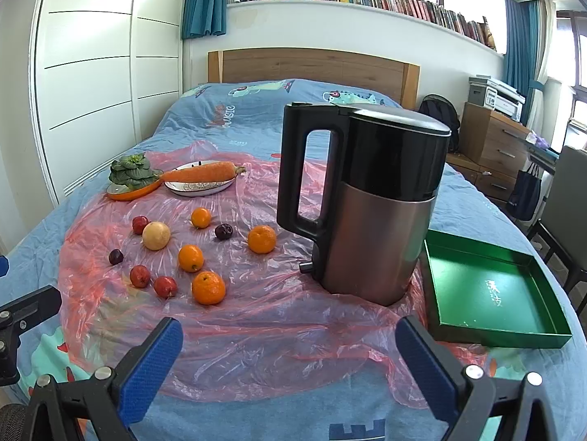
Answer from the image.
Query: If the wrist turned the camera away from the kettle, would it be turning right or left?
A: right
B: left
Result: B
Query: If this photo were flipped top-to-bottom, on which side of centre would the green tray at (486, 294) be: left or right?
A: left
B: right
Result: B
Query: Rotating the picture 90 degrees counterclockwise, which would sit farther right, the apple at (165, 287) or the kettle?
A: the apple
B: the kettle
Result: A
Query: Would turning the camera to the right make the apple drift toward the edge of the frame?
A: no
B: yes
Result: B
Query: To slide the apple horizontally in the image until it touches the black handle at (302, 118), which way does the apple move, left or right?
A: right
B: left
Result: A
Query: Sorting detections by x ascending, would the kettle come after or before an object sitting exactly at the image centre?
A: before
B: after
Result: B
